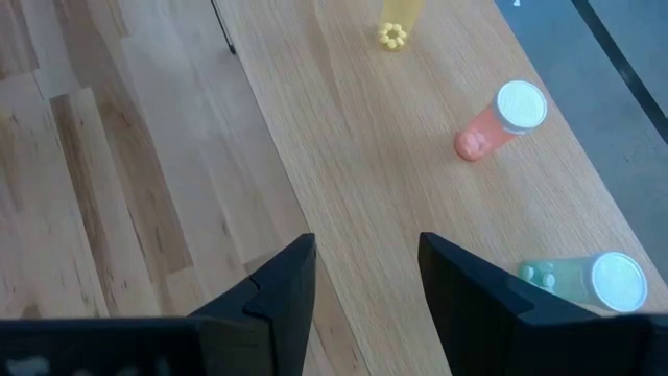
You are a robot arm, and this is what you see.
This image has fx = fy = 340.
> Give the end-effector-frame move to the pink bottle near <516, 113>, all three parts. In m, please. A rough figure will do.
Right: 0.08 meters, up: 0.03 meters and forward: 0.08 meters
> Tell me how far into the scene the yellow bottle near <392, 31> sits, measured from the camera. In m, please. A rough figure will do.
0.24 meters
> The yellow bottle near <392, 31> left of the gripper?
Nope
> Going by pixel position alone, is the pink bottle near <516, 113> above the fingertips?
Yep
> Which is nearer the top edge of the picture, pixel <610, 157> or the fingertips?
Pixel <610, 157>
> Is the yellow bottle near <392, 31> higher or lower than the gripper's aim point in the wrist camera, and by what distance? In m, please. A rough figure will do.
Up: 0.08 meters
